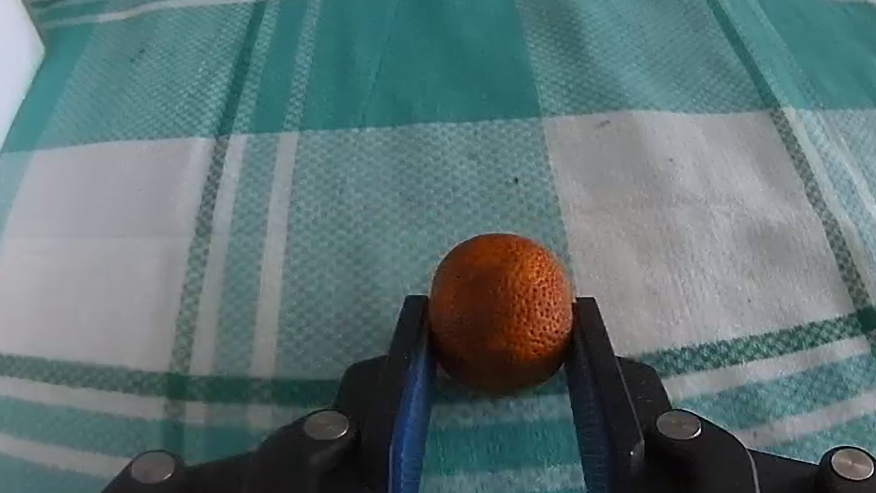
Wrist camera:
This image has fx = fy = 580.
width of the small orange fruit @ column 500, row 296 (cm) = 2.7
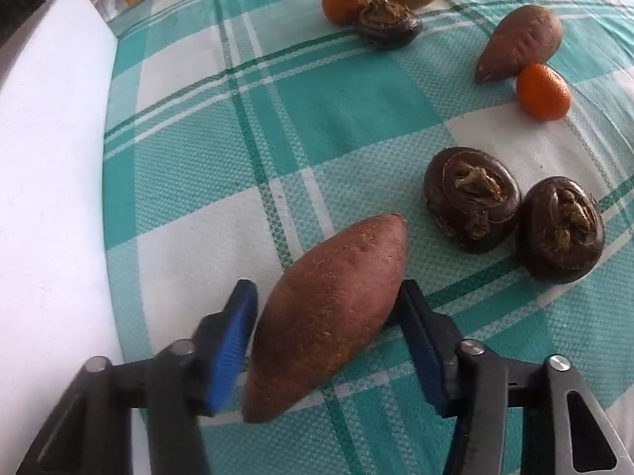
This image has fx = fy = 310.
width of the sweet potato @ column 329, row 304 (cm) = 3.5
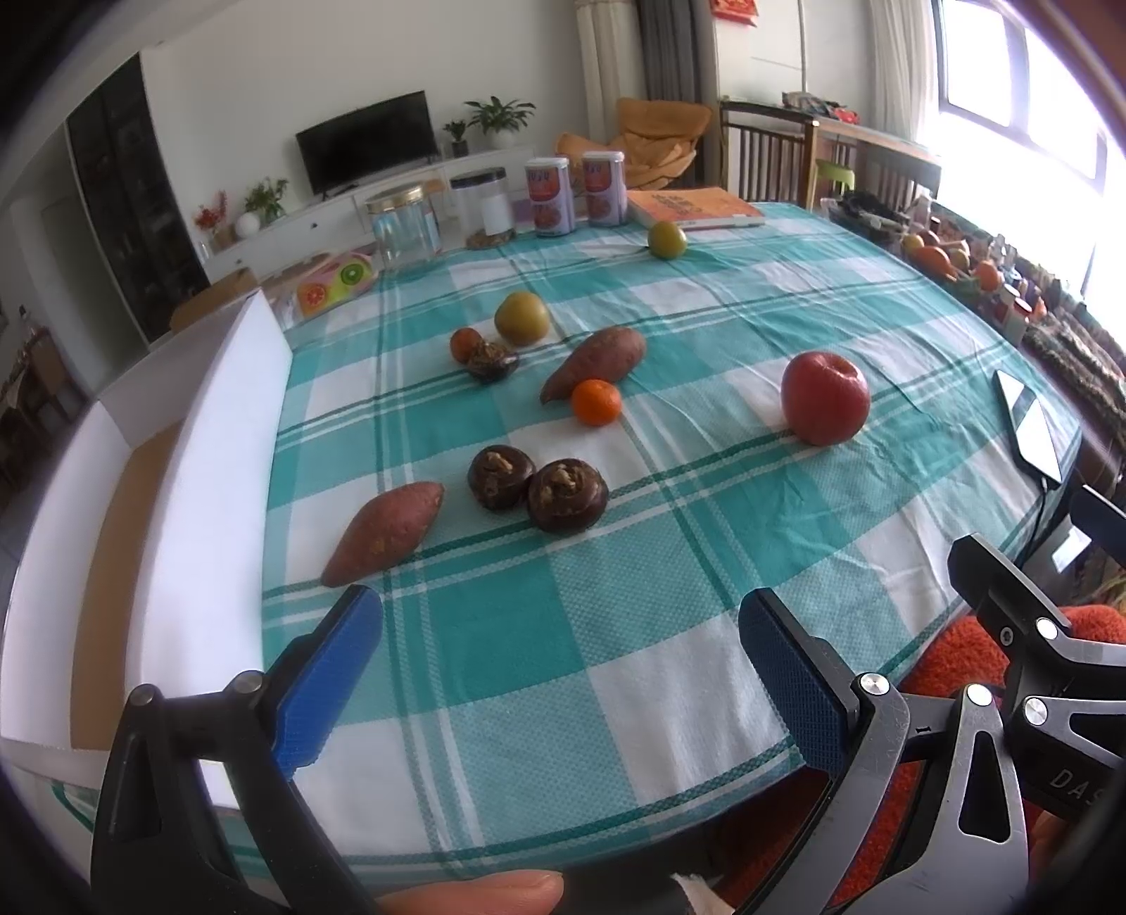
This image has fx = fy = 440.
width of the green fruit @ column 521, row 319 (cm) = 4.7
